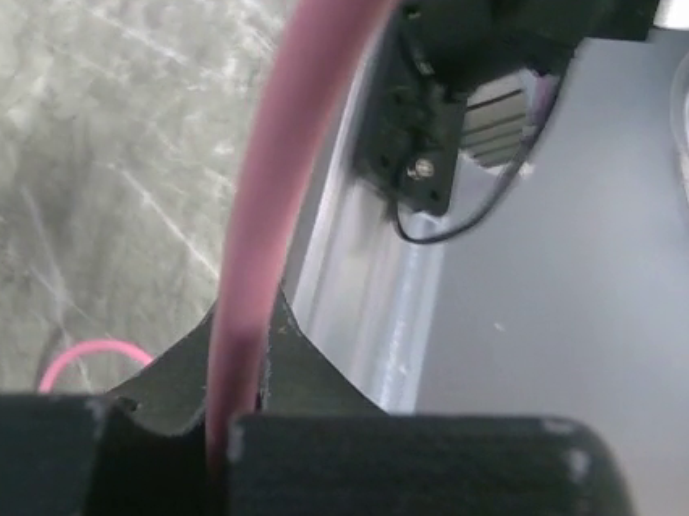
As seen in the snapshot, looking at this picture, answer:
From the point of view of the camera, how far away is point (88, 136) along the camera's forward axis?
0.240 metres

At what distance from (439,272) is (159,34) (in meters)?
0.197

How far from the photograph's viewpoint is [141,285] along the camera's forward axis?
24.9cm

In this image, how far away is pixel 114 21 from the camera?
253 millimetres

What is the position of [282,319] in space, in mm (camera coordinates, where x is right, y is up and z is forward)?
(-11, -11, 113)

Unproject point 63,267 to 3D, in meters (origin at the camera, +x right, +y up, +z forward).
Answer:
(-0.105, -0.004, 0.229)

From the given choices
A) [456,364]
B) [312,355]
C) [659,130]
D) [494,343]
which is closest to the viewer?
[312,355]

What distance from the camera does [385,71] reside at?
34.2 centimetres

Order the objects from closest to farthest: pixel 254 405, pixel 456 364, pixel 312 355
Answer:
pixel 254 405, pixel 312 355, pixel 456 364

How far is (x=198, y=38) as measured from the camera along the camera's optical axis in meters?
0.279

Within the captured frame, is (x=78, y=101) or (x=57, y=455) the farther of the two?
(x=78, y=101)

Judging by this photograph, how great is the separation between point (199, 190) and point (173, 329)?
0.061m

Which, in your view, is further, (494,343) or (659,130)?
(659,130)

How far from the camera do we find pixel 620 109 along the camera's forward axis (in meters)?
0.541

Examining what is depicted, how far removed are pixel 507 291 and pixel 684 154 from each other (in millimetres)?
312

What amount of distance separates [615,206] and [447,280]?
0.705 ft

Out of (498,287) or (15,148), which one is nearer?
(15,148)

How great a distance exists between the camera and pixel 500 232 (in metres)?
0.408

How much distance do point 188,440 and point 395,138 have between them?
314 mm

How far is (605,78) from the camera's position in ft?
1.742

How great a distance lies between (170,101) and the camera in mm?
266

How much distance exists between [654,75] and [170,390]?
62.8cm

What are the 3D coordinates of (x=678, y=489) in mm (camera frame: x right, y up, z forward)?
(254, -176, 520)
